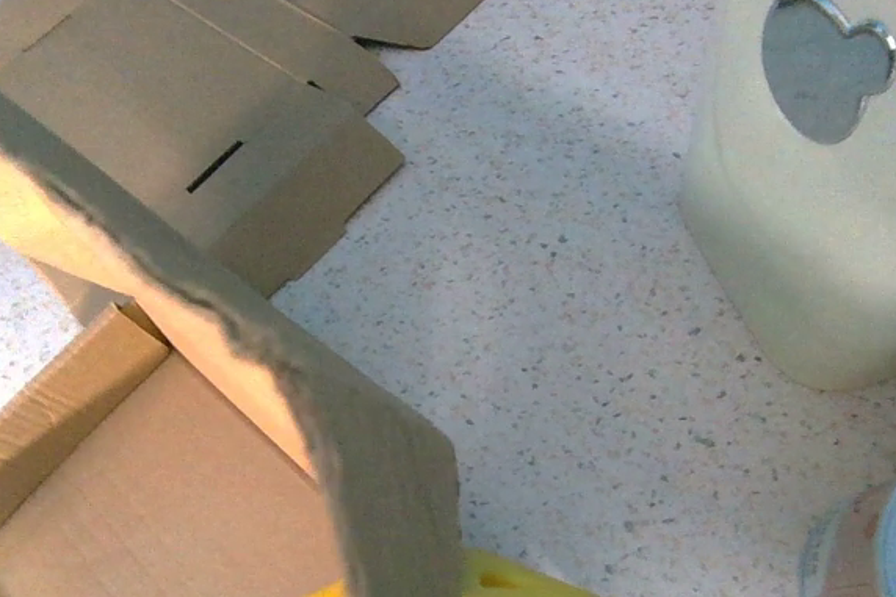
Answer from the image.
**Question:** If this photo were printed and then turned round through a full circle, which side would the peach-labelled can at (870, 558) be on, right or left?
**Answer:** right

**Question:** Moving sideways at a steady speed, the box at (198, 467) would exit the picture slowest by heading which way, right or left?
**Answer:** right

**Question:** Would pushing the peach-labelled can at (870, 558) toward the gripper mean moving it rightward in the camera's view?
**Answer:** no

